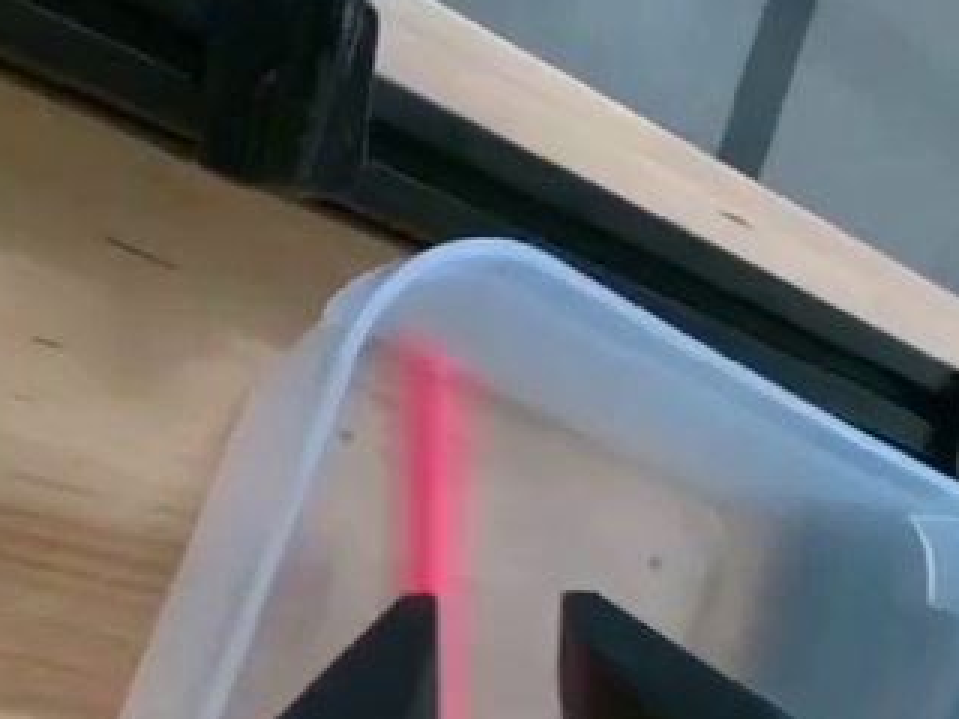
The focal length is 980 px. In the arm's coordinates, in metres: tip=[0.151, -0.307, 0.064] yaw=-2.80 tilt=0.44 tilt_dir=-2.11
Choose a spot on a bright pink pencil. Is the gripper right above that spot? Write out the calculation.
Bright pink pencil: at (430, 492)
Spot straight below the gripper: (332, 536)
Error right in the picture ≈ 0.018 m
Error up in the picture ≈ 0.007 m
Picture right, in the arm's axes = (cos(yaw), sin(yaw)) = (cos(-2.80), sin(-2.80)) = (-0.942, -0.335)
Picture up, in the arm's axes = (-sin(yaw), cos(yaw)) = (0.335, -0.942)
Move = error right × picture right + error up × picture up = 0.018 × (-0.942, -0.335) + 0.007 × (0.335, -0.942) = (-0.015, -0.013) m
New position = tip + move = (0.151, -0.307) + (-0.015, -0.013) = (0.136, -0.320) m
Length of the move = √((-0.015)² + (-0.013)²) = 0.01985 m
Lined up (within 0.02 m)? 0.01985 < 0.02, so yes
